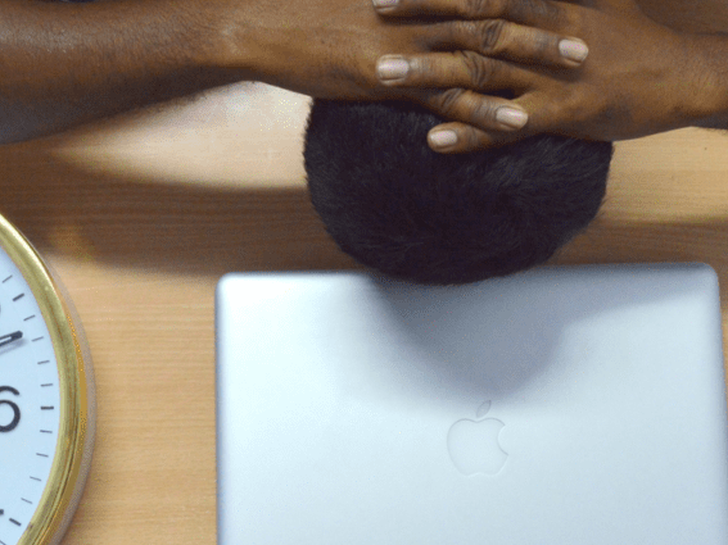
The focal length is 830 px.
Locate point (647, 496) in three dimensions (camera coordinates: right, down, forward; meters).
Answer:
(0.22, 0.17, 0.63)

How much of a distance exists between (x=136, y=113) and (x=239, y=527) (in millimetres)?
354

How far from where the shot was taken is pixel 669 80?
0.54 meters

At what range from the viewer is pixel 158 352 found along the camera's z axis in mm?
706

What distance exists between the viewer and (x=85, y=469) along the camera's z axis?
68 cm

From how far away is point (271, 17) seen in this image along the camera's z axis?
1.75 feet

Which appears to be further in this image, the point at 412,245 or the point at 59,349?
the point at 59,349

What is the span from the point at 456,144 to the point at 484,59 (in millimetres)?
60

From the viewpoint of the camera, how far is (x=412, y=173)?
0.49 meters

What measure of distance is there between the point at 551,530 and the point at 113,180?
457 mm

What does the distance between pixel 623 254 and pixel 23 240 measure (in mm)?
485

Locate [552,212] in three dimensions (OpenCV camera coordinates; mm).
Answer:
(118, -38, 512)

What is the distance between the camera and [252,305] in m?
0.66

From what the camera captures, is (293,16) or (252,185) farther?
(252,185)

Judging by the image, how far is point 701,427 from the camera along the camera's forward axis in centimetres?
64

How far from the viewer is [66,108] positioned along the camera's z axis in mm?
590

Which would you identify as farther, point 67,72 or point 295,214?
point 295,214

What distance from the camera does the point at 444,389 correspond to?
0.64 meters

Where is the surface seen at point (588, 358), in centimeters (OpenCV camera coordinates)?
(18, 7, 64)

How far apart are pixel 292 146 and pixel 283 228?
0.07 m

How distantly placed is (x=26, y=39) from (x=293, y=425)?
13.0 inches
